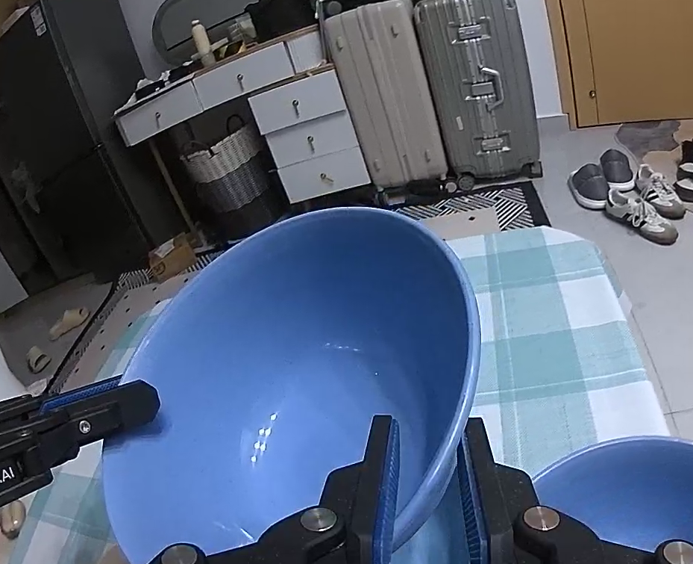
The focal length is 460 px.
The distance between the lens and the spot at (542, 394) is 0.38 meters.
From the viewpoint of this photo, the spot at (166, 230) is 2.35 meters away.
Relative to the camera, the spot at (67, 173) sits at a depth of 2.09 meters.
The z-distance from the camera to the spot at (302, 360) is 0.25 meters.
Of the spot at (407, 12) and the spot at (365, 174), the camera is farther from the spot at (365, 174).
